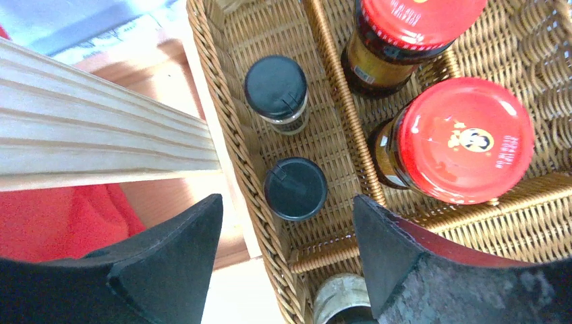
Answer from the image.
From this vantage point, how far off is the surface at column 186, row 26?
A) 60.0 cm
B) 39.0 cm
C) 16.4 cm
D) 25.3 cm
D
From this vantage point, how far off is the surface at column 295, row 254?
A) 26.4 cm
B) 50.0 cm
A
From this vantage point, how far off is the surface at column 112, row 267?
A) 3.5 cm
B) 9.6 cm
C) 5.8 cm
C
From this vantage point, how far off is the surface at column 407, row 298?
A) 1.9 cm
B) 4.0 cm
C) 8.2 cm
C
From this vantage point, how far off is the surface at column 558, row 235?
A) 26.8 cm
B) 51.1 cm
A
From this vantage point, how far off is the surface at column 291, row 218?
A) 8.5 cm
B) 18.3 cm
B
